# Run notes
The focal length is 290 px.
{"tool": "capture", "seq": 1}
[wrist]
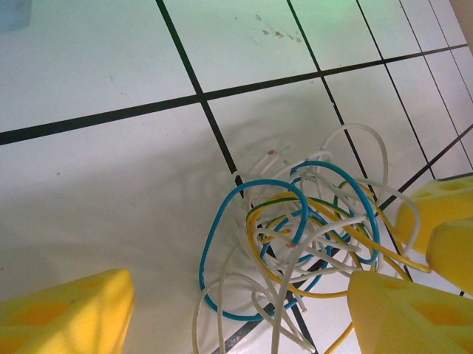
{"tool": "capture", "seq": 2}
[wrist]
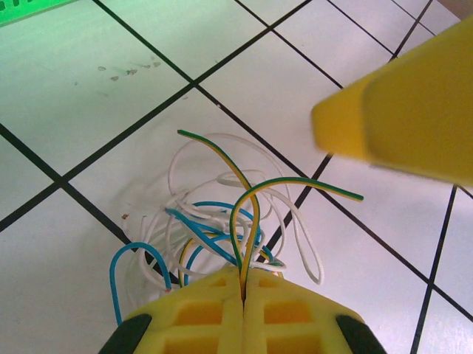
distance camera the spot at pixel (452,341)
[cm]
17.3 cm
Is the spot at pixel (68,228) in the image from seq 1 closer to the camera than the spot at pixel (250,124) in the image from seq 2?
yep
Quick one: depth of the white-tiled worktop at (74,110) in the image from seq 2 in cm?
15.5 cm
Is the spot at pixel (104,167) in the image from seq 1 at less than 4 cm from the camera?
nope
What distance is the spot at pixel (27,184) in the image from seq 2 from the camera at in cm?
13.2 cm
